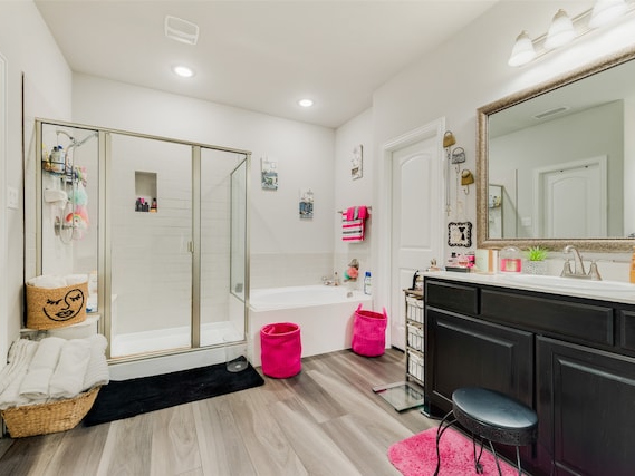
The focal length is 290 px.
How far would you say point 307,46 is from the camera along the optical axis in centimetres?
233

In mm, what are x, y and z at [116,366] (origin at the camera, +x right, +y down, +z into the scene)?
(-1546, 985, 2135)

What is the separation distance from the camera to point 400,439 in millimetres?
1590

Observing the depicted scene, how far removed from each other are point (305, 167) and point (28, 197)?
2720 mm

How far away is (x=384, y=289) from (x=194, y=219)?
1.93 metres

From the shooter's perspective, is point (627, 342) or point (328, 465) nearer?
point (627, 342)

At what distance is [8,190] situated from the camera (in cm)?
152

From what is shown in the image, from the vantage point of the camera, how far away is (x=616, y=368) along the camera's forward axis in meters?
1.08

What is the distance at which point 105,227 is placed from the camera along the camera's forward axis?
2130mm

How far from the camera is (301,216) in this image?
3.75 m

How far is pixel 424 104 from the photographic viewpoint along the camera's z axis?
248cm

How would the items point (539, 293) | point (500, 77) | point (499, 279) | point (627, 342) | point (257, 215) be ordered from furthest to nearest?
point (257, 215) → point (500, 77) → point (499, 279) → point (539, 293) → point (627, 342)

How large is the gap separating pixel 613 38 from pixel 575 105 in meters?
0.30

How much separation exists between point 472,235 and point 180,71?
2886 mm

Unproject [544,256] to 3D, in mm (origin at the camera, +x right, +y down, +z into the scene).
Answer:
(1277, 108, 1693)

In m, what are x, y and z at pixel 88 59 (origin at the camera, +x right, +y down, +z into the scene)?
(-2.02, -1.57, 2.43)

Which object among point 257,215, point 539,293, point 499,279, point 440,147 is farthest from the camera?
point 257,215

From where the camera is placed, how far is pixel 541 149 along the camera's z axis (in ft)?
5.84

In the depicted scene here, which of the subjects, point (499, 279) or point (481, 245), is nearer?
point (499, 279)

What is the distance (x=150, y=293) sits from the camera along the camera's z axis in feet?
9.21

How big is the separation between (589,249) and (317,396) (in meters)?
1.81

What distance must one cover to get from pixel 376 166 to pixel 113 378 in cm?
298

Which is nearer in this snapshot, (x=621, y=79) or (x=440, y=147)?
(x=621, y=79)
